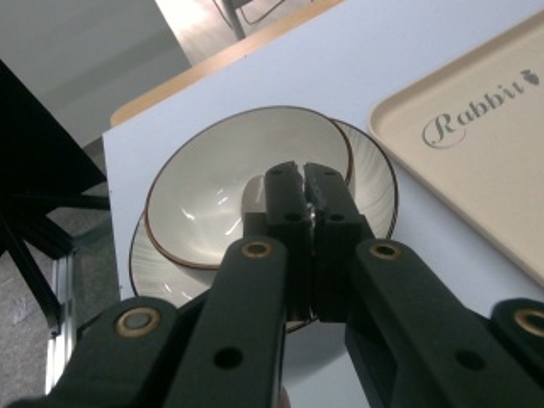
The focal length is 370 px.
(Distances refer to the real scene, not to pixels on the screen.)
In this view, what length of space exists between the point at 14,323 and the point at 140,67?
1148mm

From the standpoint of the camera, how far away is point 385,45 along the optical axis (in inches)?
14.70

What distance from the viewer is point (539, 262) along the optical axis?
188mm

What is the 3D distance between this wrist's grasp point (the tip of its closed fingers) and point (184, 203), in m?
0.131

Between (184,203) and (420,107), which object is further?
(420,107)

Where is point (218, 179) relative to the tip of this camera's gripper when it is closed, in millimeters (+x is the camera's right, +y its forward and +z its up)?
(-40, 129, 11)

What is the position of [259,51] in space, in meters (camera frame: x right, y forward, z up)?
(-0.016, 0.458, 0.189)

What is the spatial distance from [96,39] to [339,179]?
5.718ft

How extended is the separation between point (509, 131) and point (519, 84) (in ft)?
0.175

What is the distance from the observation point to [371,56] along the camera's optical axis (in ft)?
1.207

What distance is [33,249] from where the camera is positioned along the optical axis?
1415 millimetres

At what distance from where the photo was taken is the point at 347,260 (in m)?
0.086

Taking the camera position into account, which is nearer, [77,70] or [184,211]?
[184,211]

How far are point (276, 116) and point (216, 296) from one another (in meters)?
0.178

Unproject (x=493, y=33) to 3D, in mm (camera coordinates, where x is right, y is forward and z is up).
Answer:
(199, 326, 153)

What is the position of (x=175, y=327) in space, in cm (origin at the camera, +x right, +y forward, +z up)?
(-1.6, 6.2, -2.1)

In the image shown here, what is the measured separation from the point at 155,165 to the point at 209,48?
203.7cm

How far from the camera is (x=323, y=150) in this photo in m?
0.211

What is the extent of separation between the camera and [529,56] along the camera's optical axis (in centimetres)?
28.7

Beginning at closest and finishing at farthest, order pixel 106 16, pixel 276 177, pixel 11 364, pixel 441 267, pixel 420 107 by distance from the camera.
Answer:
pixel 276 177, pixel 441 267, pixel 420 107, pixel 11 364, pixel 106 16

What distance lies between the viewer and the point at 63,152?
1.273 meters

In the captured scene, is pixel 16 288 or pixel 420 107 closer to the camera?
pixel 420 107

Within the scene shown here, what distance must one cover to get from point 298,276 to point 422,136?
22.1 cm

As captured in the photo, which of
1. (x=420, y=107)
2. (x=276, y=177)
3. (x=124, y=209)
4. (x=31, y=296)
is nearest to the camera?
(x=276, y=177)

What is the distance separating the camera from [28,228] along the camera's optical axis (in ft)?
4.146

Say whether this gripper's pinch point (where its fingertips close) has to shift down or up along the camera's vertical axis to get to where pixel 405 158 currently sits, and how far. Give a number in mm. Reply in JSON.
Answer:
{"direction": "up", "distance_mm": 28}

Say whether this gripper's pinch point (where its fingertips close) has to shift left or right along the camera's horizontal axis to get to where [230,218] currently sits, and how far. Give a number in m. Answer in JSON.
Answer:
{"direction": "left", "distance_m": 0.032}
